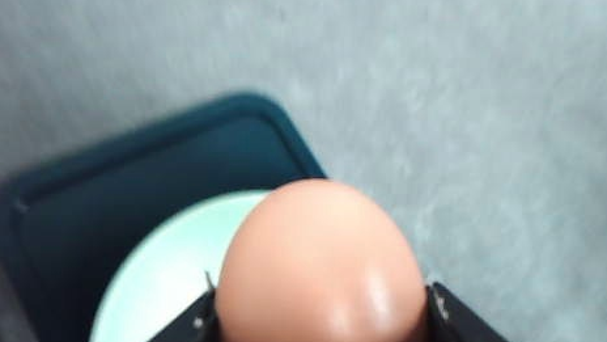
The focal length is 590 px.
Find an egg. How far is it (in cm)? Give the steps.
Location: (322, 292)
Opposite edges: (220, 328), (427, 328)
Span in the image = 427 - 220 = 207 px
Physical span ≈ 3.9 cm
Depth = focal length * physical span / span in the image = 590 * 3.9 / 207 = 11.1 cm
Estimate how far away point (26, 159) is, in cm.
30.1
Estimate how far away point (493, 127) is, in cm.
40.3
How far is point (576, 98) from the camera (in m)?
0.438
